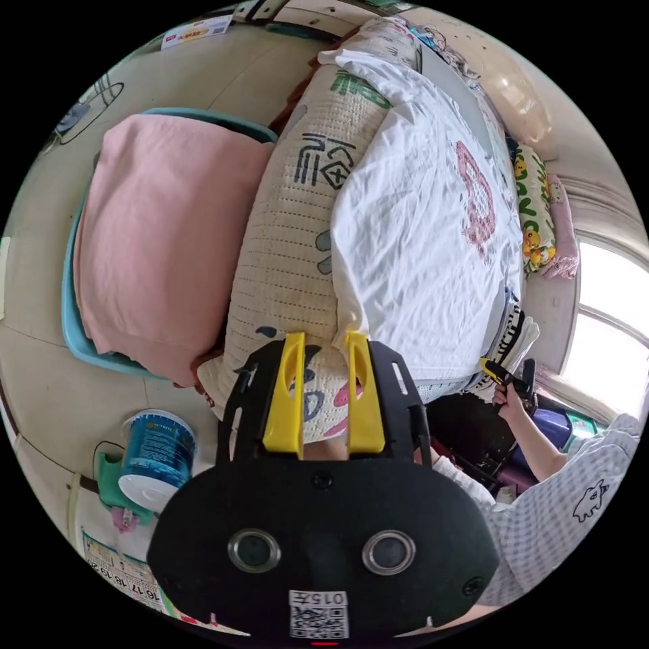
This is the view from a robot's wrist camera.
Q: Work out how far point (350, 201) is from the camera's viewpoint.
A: 17.5 cm
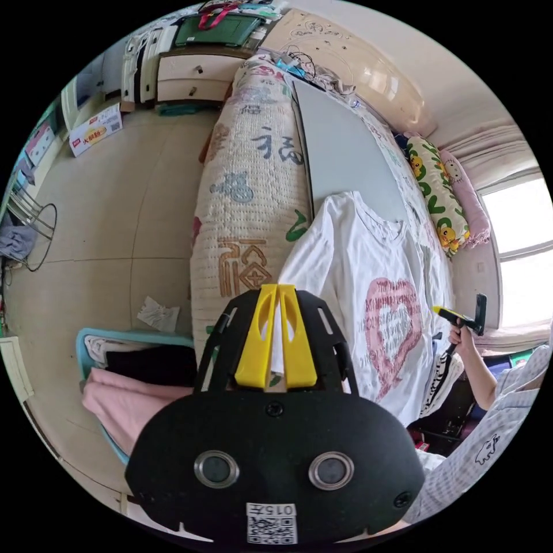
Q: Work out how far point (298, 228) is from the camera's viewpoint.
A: 28.2 cm
